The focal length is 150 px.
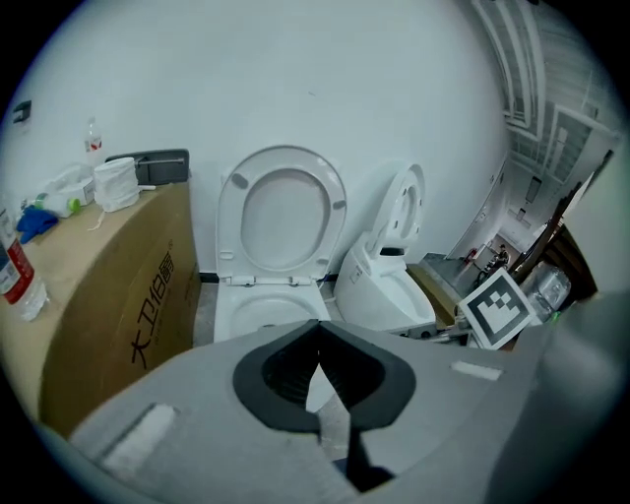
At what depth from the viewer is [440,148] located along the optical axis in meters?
0.725

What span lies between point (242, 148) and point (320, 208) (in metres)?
0.382

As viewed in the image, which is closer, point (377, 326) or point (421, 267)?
point (377, 326)

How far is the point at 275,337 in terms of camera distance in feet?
0.258

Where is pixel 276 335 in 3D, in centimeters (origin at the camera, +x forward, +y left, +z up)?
(8.1, 2.5, -5.2)

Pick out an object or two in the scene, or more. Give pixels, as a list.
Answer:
- plain white wall [296,80]

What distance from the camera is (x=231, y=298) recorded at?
40.5cm

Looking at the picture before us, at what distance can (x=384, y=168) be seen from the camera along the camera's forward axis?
0.714 m

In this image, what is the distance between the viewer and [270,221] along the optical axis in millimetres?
381

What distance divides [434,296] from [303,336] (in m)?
1.668

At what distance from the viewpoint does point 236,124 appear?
1.272 feet

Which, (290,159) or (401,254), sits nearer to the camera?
(290,159)

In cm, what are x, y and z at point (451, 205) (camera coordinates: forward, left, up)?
(120.0, -139.7, 46.1)

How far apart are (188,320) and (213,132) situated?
76.4 centimetres

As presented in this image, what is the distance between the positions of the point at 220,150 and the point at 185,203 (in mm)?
240

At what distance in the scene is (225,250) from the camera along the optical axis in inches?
13.99

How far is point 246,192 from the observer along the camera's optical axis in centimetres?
30.5

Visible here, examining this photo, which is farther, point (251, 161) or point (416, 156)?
point (416, 156)
